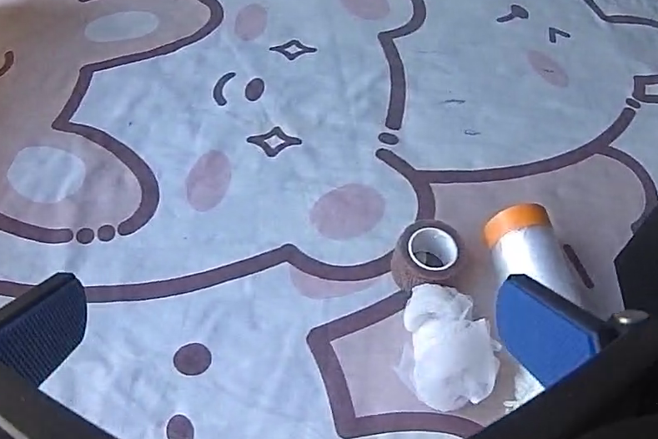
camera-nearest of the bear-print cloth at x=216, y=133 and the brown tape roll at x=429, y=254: The brown tape roll.
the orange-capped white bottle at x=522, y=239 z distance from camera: 13.8 in.
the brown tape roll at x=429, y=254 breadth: 1.8 in.
